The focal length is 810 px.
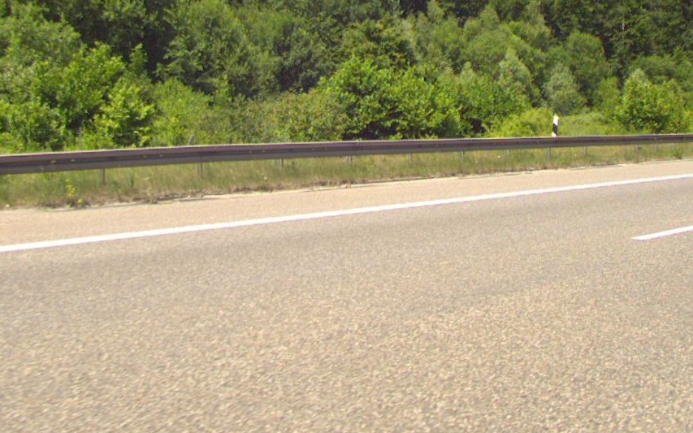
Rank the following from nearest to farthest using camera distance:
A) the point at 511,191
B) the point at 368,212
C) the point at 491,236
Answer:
the point at 491,236 → the point at 368,212 → the point at 511,191

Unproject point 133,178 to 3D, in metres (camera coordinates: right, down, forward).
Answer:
(-3.60, -0.61, 13.46)

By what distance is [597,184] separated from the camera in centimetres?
1658

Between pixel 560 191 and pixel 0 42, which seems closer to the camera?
pixel 560 191

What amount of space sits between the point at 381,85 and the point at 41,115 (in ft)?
47.9

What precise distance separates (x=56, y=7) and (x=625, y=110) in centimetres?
2737

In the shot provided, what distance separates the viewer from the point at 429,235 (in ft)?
31.8

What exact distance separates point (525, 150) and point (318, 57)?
108 ft

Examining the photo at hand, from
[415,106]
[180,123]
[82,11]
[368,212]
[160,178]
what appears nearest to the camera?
[368,212]

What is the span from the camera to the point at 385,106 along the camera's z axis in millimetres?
33869

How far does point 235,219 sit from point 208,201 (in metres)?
2.47

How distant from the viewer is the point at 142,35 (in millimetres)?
41652

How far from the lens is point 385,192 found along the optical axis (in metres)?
14.6

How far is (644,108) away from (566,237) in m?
28.4

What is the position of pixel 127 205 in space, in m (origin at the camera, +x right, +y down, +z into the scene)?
(-3.35, -0.15, 12.23)

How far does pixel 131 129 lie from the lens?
27.3 metres

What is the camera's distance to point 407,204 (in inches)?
508

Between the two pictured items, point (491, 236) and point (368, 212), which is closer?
point (491, 236)

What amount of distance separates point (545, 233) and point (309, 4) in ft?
162

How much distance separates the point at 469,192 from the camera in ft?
48.6

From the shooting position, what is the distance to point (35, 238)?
9.12m

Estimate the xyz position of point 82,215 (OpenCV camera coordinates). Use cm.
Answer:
(-369, 0, 1113)

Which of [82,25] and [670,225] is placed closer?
[670,225]
